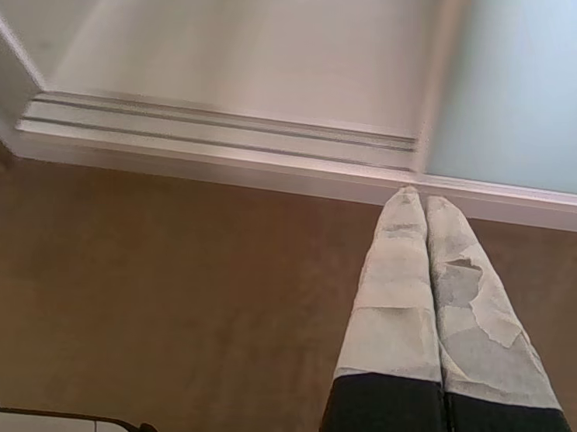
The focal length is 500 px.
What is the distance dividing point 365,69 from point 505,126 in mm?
347

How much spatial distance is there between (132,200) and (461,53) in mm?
609

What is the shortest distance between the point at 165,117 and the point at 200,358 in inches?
16.43

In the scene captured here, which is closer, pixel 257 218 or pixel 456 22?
pixel 456 22

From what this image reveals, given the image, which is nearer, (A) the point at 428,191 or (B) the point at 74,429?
(B) the point at 74,429

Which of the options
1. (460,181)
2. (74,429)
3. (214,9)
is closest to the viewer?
(74,429)

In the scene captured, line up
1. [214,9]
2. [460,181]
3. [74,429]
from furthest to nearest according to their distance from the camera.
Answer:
[214,9] > [460,181] > [74,429]

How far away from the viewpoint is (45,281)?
859 millimetres

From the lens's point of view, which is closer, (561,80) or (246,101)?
(561,80)

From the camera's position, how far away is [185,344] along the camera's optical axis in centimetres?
78.4

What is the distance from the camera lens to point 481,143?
0.704 metres

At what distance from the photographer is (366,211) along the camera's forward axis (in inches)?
34.53

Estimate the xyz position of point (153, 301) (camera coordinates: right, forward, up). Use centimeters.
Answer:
(-20.8, 82.6, -13.6)

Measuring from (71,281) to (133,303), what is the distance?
0.109m

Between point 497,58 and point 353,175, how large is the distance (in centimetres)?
31.9

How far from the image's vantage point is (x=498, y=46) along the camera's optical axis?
1.834 feet

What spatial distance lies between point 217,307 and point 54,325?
0.241 meters

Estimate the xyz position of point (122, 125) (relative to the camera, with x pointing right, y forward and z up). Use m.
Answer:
(-0.277, 0.918, 0.153)

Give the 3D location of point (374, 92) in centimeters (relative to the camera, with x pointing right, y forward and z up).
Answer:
(15.8, 90.6, 22.4)

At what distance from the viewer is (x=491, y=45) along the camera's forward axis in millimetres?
560

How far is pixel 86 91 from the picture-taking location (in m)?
0.960

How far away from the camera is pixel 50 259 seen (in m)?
0.879

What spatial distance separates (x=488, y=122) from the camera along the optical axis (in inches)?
26.25
